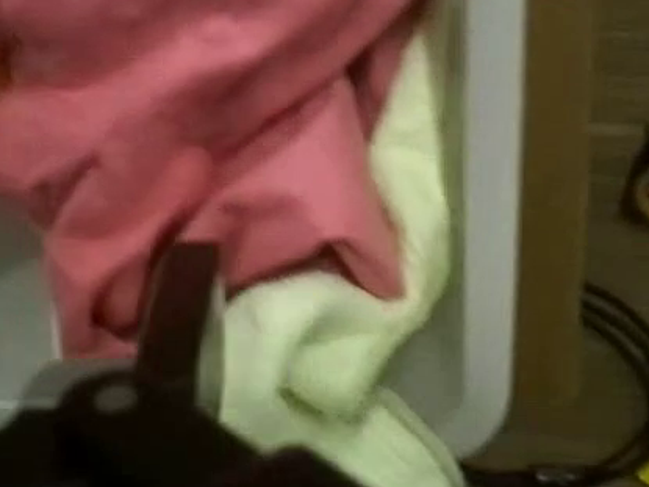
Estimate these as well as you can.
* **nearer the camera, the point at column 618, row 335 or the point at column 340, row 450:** The point at column 340, row 450.
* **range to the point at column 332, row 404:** 31.1 centimeters.
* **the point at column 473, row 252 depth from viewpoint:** 32.1 centimeters.
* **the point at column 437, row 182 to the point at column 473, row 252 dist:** 2.8 centimeters.
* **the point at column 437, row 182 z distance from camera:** 33.8 centimeters.
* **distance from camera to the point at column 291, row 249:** 31.2 centimeters.
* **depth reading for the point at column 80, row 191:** 33.1 centimeters.
